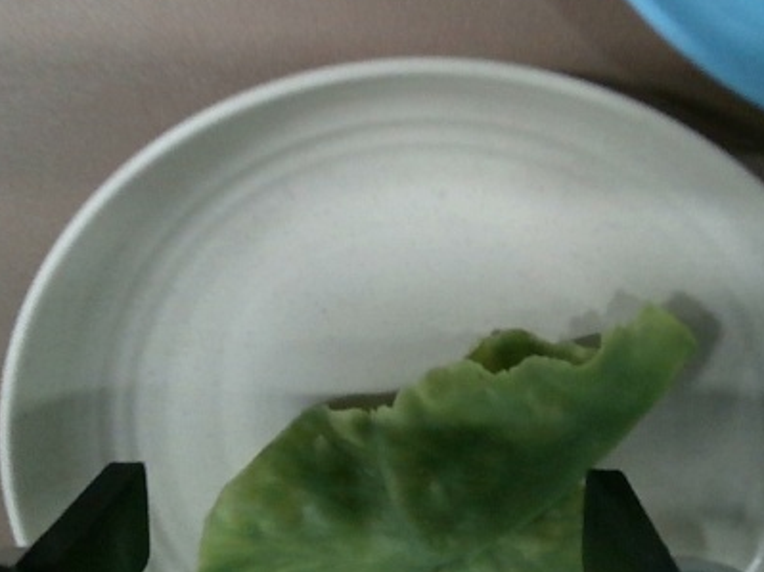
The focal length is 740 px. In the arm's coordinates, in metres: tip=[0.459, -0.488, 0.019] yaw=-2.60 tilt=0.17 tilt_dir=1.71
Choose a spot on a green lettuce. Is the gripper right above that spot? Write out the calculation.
Green lettuce: pixel (447, 523)
Where the gripper would land: (371, 483)
Error right in the image ~ 0.017 m
Error up in the image ~ -0.004 m
Image right, in the arm's axes = (cos(yaw), sin(yaw)) = (cos(-2.60), sin(-2.60)) = (-0.857, -0.516)
Image up, in the arm's axes = (-sin(yaw), cos(yaw)) = (0.516, -0.857)
Move = error right * image right + error up * image up = 0.017 * (-0.857, -0.516) + (-0.004) * (0.516, -0.857) = (-0.017, -0.005) m
New position = tip + move = (0.459, -0.488) + (-0.017, -0.005) = (0.442, -0.493) m
Length of the move = sqrt((-0.017)**2 + (-0.005)**2) = 0.018 m
Lined up (within 0.02 m)? 0.018 < 0.02, so yes
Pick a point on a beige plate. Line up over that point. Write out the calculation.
Beige plate: pixel (370, 217)
Where the gripper would land: (371, 483)
Error right in the image ~ -0.001 m
Error up in the image ~ 0.061 m
Image right, in the arm's axes = (cos(yaw), sin(yaw)) = (cos(-2.60), sin(-2.60)) = (-0.857, -0.516)
Image up, in the arm's axes = (-sin(yaw), cos(yaw)) = (0.516, -0.857)
Move = error right * image right + error up * image up = -0.001 * (-0.857, -0.516) + 0.061 * (0.516, -0.857) = (0.032, -0.052) m
New position = tip + move = (0.459, -0.488) + (0.032, -0.052) = (0.491, -0.540) m
Length of the move = sqrt(0.032**2 + (-0.052)**2) = 0.061 m
Lined up before the move (within 0.02 m)? 0.061 >= 0.02, so no
